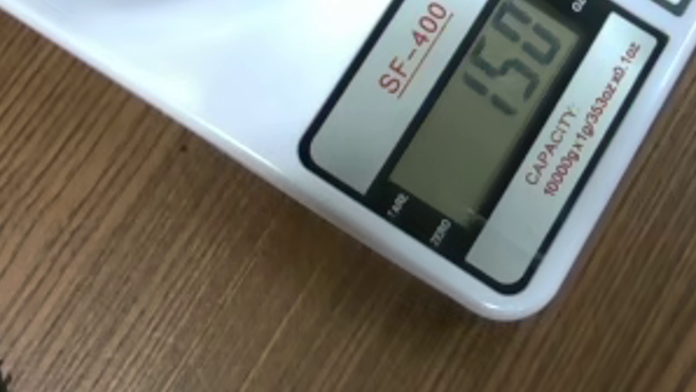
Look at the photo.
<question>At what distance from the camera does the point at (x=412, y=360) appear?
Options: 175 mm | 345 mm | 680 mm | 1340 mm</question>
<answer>175 mm</answer>
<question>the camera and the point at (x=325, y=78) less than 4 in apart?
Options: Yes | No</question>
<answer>No</answer>
